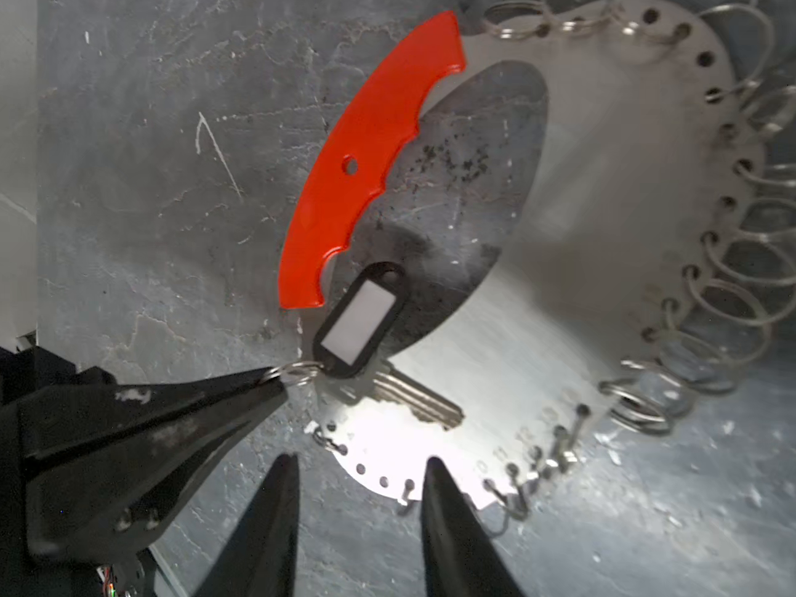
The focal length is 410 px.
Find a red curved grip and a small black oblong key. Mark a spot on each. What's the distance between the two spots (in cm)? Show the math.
Red curved grip: at (373, 130), depth ~ 16.7 cm
Small black oblong key: at (353, 331), depth ~ 16.7 cm
Offset in the image plane ~ 7.6 cm
Depth offset = 16.7 - 16.7 = 0.0 cm
Total distance = sqrt(offset in the image plane**2 + depth offset**2) = sqrt(7.6**2 + 0.0**2) = 7.6 cm
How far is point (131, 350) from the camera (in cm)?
35.8
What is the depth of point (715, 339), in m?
0.118
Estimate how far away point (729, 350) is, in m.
0.116
